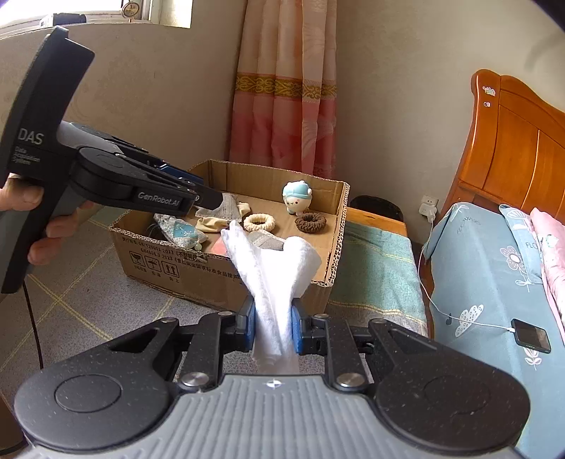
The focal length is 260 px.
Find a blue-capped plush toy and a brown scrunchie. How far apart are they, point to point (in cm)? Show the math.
Blue-capped plush toy: at (297, 193), depth ≈ 40.0 cm
Brown scrunchie: at (310, 222), depth ≈ 38.8 cm
Difference across the image ≈ 4.9 cm
Depth difference = 40.0 − 38.8 = 1.2 cm
Total distance = √(difference across the image² + depth difference²) = √(4.9² + 1.2²) = 5.0 cm
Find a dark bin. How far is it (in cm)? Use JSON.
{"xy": [373, 204], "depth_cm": 119.8}
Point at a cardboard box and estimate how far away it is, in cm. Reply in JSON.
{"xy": [203, 278], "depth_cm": 25.8}
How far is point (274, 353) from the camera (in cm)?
11.8
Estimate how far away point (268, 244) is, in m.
0.324
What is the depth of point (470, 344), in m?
0.513
